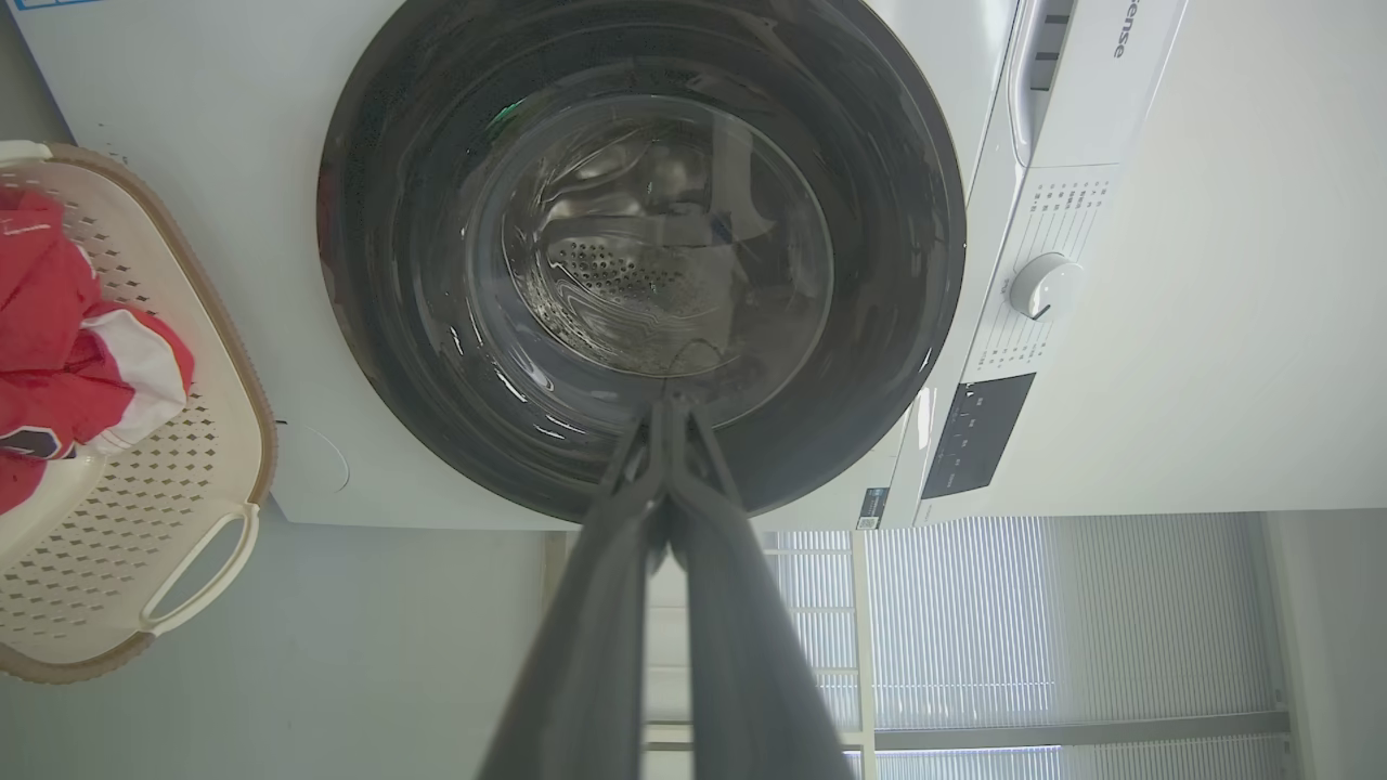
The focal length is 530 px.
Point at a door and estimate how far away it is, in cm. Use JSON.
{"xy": [422, 358], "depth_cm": 45.3}
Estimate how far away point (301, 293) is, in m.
0.461
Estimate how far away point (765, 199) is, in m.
0.430
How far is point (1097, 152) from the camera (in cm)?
39.7
